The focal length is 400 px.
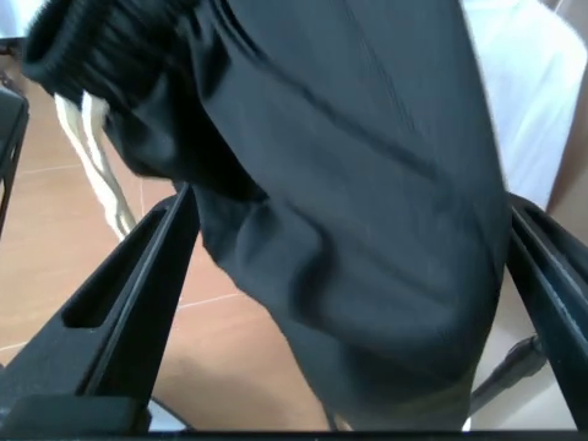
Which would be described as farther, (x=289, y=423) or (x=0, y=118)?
(x=289, y=423)

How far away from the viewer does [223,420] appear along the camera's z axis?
44.29 inches

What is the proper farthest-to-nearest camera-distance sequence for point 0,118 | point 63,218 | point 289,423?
point 63,218 > point 289,423 > point 0,118

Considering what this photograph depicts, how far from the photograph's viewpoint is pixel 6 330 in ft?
3.933

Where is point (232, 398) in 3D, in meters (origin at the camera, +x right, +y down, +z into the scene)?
(-0.180, 0.518, 1.173)

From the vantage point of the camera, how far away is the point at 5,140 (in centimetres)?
46.9

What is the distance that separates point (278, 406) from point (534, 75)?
104.0cm

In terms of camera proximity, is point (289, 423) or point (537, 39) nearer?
point (537, 39)

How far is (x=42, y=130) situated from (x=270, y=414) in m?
1.587

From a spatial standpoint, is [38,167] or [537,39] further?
[38,167]

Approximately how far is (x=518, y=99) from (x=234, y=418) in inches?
41.53

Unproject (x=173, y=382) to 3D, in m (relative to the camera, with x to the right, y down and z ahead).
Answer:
(-0.355, 0.477, 1.192)

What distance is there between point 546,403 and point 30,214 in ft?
5.504

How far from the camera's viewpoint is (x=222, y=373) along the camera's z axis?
1.223m

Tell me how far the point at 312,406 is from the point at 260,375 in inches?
7.26

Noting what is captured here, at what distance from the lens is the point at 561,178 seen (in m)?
0.612

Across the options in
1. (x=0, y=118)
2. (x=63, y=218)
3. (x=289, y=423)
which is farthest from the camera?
(x=63, y=218)

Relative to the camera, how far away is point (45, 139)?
1799 millimetres

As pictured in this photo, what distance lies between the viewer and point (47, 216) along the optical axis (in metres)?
1.502

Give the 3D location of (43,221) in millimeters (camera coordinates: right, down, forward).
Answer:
(-909, 1, 1485)

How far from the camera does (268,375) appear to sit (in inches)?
48.12

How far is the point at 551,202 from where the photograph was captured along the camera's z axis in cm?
63.9

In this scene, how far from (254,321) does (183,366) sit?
259mm
